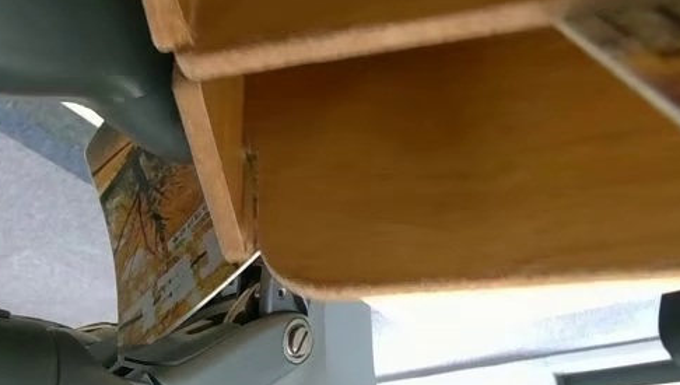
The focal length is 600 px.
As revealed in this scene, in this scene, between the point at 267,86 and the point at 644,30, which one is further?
the point at 267,86

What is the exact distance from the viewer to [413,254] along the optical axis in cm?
8.6

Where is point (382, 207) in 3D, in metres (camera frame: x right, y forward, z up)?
(0.006, 0.090, -0.002)

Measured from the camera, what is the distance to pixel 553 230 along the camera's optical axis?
0.283 ft

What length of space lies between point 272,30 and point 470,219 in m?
0.038

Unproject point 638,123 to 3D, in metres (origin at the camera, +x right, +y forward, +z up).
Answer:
(0.042, 0.093, 0.010)

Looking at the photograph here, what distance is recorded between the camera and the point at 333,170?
9.4 cm

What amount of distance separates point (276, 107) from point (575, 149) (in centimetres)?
4.6

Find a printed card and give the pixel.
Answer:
[158,228]

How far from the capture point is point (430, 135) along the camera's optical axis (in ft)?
0.315

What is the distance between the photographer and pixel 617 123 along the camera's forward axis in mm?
94

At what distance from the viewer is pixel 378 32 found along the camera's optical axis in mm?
72

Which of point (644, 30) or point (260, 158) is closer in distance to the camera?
point (644, 30)

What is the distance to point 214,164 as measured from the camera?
0.084 metres

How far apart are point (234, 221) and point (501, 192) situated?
0.039 metres

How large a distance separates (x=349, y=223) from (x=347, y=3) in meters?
0.032

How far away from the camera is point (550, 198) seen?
89 millimetres
